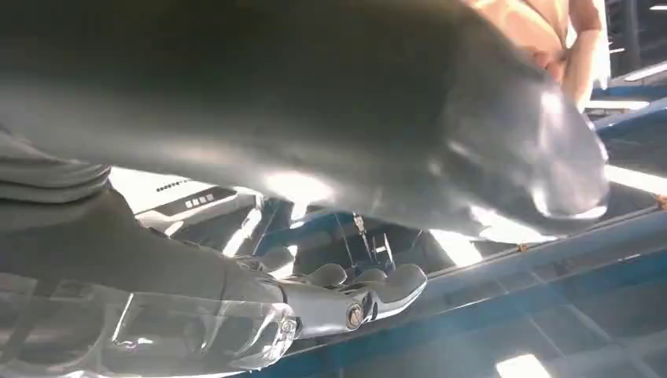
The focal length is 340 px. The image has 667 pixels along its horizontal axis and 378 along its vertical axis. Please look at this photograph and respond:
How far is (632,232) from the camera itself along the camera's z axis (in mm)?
2228
